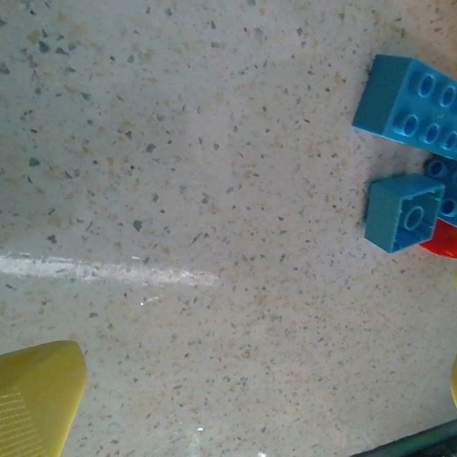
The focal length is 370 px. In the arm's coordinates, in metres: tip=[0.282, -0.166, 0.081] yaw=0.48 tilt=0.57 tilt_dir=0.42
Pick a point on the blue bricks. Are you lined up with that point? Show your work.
Blue bricks: at (433, 109)
Spot straight below the gripper: (171, 242)
Offset right in the image: about 0.114 m
Offset up in the image: about 0.042 m
Image right, in the arm's axes = (cos(yaw), sin(yaw)) = (cos(0.48), sin(0.48)) = (0.887, 0.462)
Image up, in the arm's axes = (-sin(yaw), cos(yaw)) = (-0.462, 0.887)
Move = offset right * image right + offset up * image up = 0.114 * (0.887, 0.462) + 0.042 * (-0.462, 0.887) = (0.082, 0.090) m
Target = tip + move = (0.282, -0.166) + (0.082, 0.090) = (0.364, -0.076) m
Distance to move = sqrt(0.082^2 + 0.090^2) = 0.122 m
Lined up (within 0.02 m)? 0.122 >= 0.02, so no
